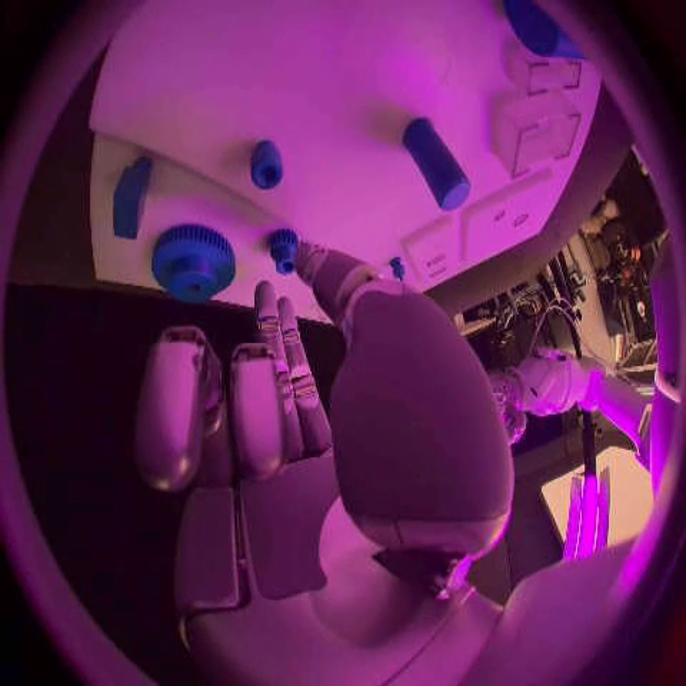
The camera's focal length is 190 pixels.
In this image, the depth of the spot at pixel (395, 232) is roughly 6.1 inches.
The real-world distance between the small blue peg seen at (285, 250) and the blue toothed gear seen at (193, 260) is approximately 2.4 inches.
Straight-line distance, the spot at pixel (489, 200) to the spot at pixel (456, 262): 4.0 inches.
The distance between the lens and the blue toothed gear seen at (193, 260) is 3.8 inches.
